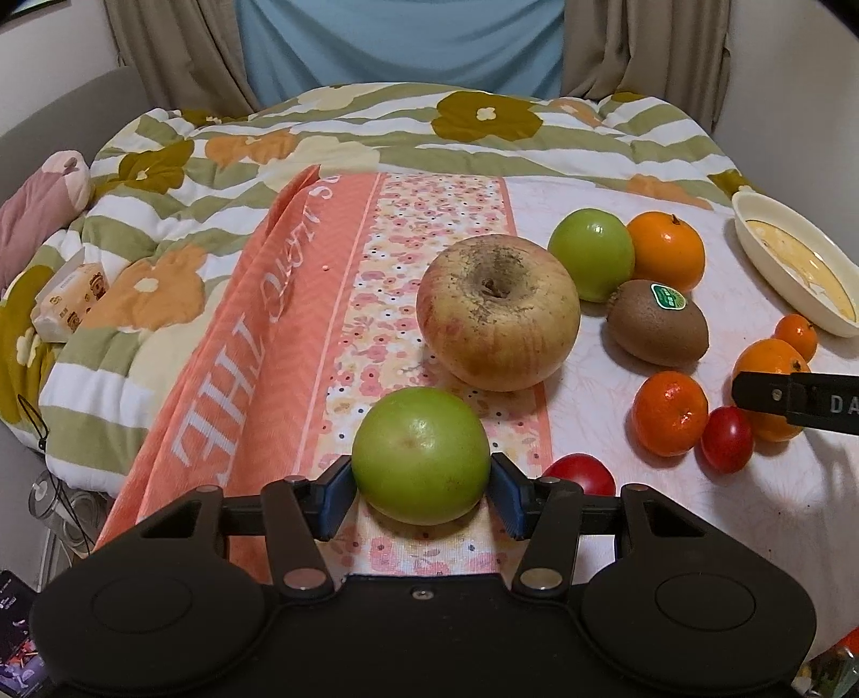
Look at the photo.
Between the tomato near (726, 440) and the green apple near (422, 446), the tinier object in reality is the tomato.
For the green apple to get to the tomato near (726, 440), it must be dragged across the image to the right.
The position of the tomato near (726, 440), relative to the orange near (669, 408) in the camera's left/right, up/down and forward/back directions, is 0.035 meters to the right, 0.016 meters down and 0.003 meters back.
